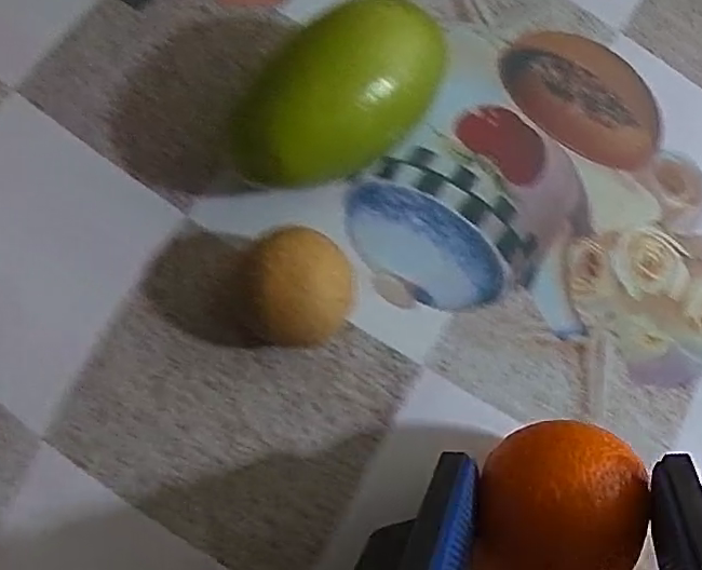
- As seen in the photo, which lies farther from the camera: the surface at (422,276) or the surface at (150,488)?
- The surface at (422,276)
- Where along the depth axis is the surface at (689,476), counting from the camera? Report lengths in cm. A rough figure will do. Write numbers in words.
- Ten centimetres
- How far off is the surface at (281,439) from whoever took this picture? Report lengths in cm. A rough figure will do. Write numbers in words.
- Fourteen centimetres
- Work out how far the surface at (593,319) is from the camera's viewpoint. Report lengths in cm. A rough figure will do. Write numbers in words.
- Sixteen centimetres
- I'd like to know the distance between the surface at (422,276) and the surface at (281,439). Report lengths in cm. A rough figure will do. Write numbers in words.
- Five centimetres
